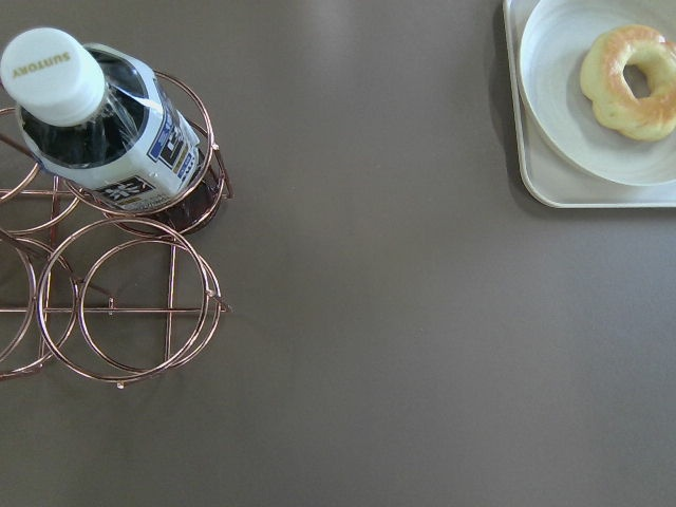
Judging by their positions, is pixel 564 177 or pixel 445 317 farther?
pixel 564 177

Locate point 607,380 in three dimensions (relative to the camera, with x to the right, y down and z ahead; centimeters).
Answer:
(22.2, 10.3, 40.4)

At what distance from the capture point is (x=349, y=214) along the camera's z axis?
397 millimetres

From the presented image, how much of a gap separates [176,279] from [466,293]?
228 millimetres

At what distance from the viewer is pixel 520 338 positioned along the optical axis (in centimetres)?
40.0

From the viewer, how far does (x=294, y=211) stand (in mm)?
392

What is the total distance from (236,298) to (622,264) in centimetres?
32.8

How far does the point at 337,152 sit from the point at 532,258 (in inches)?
7.32

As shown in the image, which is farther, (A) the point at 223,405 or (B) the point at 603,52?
(B) the point at 603,52

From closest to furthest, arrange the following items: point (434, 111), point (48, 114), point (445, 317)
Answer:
1. point (48, 114)
2. point (445, 317)
3. point (434, 111)

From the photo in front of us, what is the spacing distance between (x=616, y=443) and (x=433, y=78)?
0.339 meters

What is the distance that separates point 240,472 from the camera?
1.165 feet

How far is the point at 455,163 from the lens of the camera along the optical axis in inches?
16.42

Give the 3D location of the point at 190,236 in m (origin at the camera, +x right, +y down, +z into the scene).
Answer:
(-0.114, -0.016, 0.379)

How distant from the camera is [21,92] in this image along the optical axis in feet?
0.553

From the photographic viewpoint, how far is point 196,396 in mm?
360

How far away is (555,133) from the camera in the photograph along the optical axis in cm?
42.8

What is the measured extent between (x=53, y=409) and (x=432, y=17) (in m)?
0.438

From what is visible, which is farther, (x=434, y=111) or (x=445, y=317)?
(x=434, y=111)

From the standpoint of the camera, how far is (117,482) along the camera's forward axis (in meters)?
0.344

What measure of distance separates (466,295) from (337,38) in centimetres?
24.3

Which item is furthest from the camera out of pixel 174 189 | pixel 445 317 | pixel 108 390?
pixel 445 317

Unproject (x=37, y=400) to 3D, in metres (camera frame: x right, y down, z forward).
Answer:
(-0.212, 0.102, 0.345)
